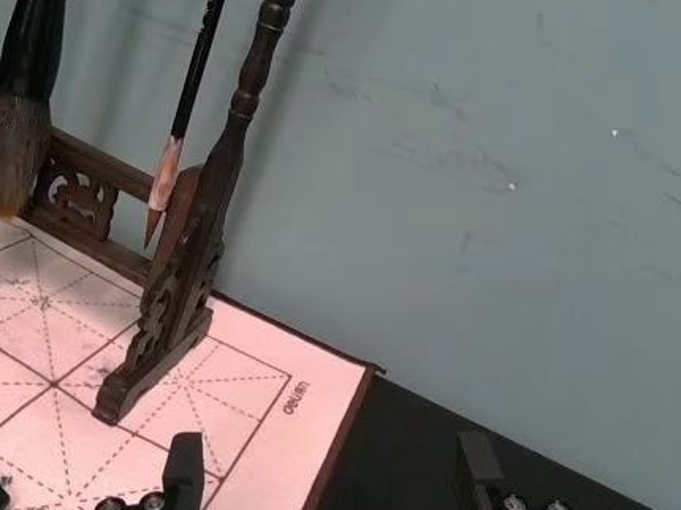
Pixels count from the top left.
The spot at pixel (171, 276) lies at roughly 11.6 inches from the camera.
In the real scene, the spot at pixel (56, 390) and the spot at pixel (556, 411) are separated by 12.3 inches, point to point.
The depth of the spot at pixel (216, 100) is 15.9 inches.
The spot at pixel (556, 411) sits 16.6 inches from the camera.
Measured point to point, the spot at pixel (163, 284) and the spot at pixel (559, 148) are 9.3 inches apart.
Of the spot at pixel (559, 148) and the spot at pixel (163, 284), nearest the camera position is the spot at pixel (163, 284).
